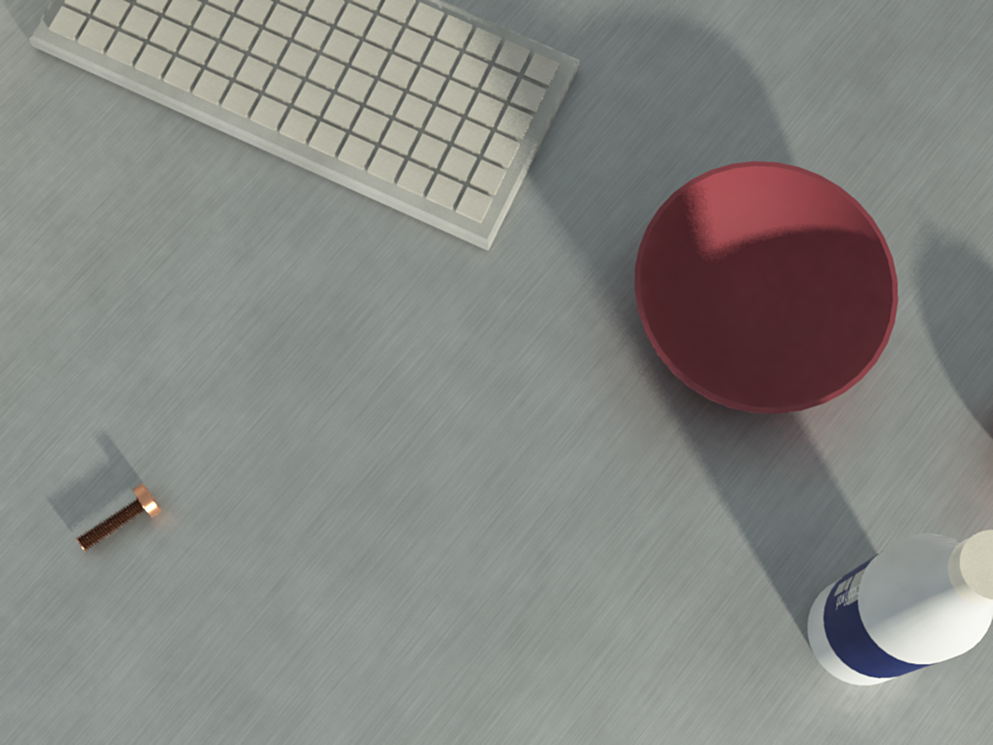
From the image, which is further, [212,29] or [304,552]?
[212,29]

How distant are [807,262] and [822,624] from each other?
21.6 centimetres

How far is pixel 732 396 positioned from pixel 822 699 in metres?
0.173

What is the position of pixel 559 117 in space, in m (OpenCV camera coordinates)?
(0.038, -0.153, 1.011)

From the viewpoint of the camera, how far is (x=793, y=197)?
970 millimetres

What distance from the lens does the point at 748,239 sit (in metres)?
0.987

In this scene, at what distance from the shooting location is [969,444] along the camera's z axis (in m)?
0.966

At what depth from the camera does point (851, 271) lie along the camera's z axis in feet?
3.174

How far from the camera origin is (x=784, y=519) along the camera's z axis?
0.950 metres

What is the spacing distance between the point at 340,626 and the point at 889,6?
50.4 centimetres

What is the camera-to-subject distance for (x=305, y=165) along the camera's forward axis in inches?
38.95

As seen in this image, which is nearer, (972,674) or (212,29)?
(972,674)

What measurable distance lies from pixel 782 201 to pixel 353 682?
1.200 ft

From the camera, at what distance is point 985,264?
0.996 metres

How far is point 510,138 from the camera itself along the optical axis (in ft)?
3.252

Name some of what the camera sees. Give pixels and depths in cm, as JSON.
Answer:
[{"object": "bolt", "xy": [121, 517], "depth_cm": 92.4}, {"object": "bowl", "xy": [765, 287], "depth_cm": 98.3}]

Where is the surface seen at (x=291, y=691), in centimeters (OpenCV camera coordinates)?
(-11.1, 17.3, 91.5)
